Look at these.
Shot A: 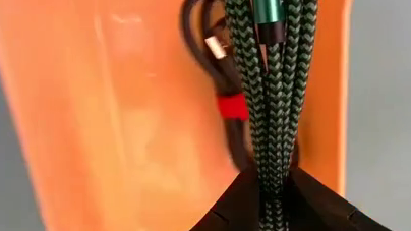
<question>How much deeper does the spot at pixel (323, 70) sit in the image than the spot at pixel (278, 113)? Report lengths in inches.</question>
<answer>3 inches</answer>
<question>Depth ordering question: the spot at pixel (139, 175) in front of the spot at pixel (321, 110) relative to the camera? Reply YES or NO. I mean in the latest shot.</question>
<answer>NO</answer>
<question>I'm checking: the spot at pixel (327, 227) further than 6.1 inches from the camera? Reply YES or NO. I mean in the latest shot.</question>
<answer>NO</answer>
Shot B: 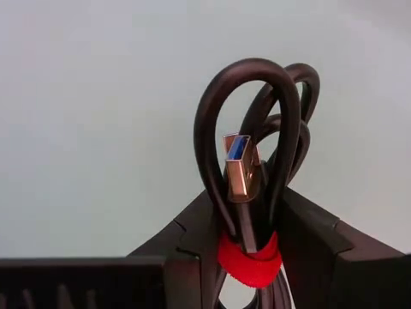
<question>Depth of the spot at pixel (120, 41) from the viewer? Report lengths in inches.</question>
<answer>8 inches</answer>
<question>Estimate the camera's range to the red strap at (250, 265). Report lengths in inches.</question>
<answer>3 inches</answer>
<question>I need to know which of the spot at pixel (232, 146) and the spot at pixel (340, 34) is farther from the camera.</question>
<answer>The spot at pixel (340, 34)</answer>
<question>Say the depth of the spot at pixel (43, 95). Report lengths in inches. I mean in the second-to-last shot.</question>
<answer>6 inches</answer>
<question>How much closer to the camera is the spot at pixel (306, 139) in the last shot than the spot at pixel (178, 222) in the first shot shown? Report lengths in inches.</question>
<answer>5 inches</answer>
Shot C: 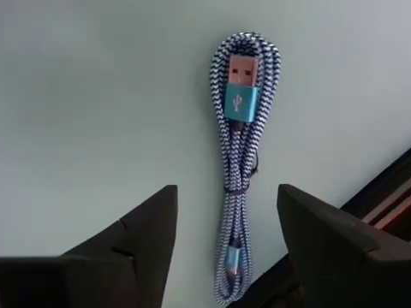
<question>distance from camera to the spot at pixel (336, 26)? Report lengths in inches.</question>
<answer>5 inches</answer>
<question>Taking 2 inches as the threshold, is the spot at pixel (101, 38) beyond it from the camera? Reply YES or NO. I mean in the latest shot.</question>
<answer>YES</answer>
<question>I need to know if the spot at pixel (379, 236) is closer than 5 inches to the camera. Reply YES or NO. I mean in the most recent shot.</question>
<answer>YES</answer>
